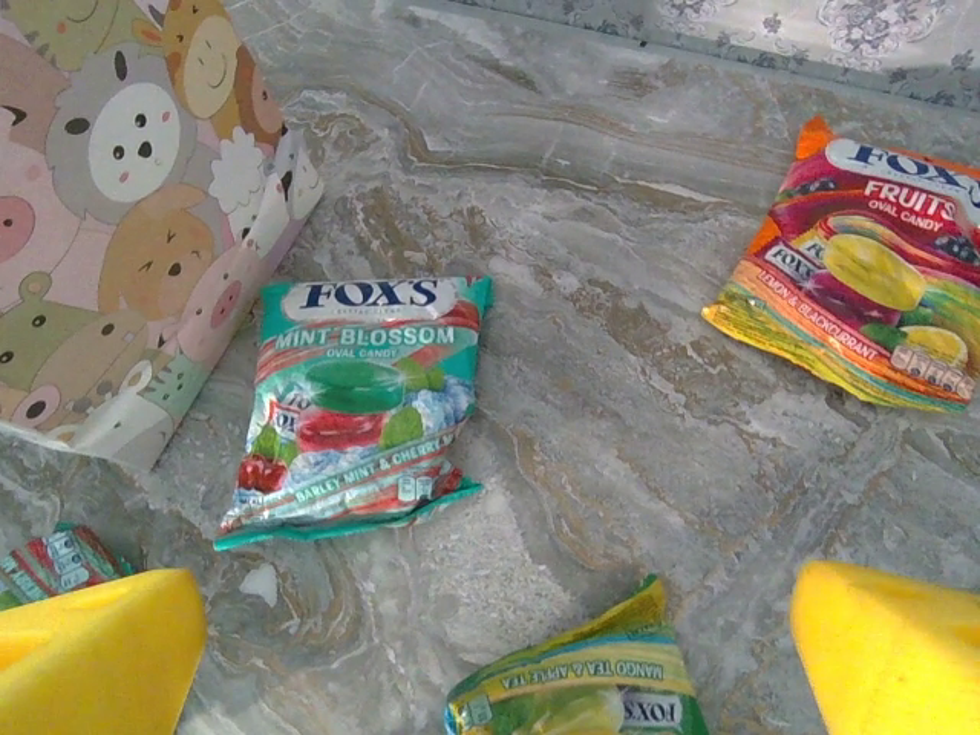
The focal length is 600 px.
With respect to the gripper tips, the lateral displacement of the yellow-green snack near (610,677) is 0.048 m right.
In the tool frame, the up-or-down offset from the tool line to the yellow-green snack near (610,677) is 0.148 m down.
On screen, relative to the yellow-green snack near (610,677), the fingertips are higher.
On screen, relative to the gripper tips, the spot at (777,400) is higher.
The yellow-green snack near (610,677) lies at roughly 0.245 m from the camera.
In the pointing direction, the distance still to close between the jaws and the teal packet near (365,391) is 0.198 m.
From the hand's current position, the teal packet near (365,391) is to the left.
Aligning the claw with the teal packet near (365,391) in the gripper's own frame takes 0.064 m left and 0.067 m down.
